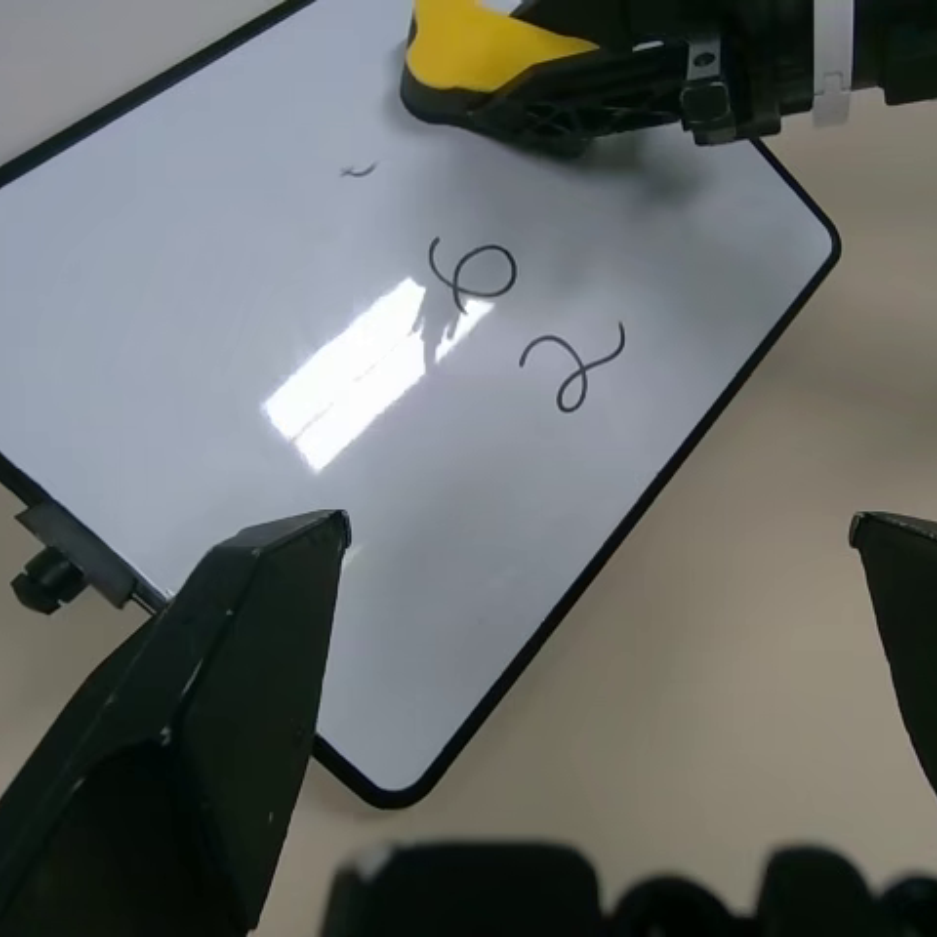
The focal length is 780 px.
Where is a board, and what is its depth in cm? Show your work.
Position in the image: (260, 297)
Opposite edges: (101, 113), (630, 524)
Apparent size = √((630 - 101)² + (524 - 113)²) = 670 px
Physical size ≈ 18.9 cm
Depth = focal length × physical size / apparent size = 780 × 18.9 / 670 = 22.0 cm
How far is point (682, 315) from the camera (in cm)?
26.8
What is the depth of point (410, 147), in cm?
23.7
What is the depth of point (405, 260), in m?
0.23
